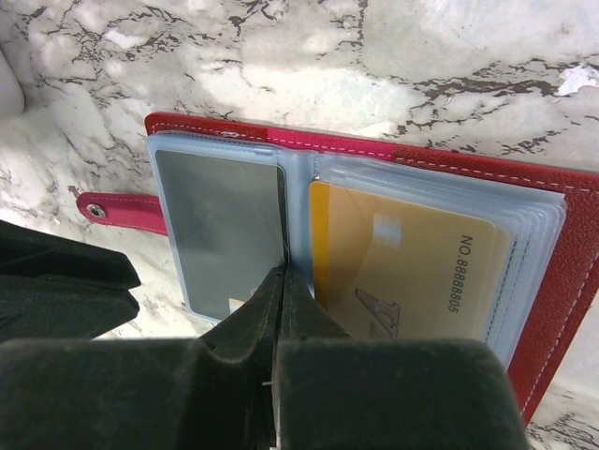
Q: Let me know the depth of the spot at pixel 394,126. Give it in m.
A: 0.105m
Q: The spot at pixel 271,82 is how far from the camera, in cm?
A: 11.8cm
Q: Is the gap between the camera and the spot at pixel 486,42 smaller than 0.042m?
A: no
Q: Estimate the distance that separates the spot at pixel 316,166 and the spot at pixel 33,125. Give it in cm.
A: 17.8cm
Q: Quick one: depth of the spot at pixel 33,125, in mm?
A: 201mm
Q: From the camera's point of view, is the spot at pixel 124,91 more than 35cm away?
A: no
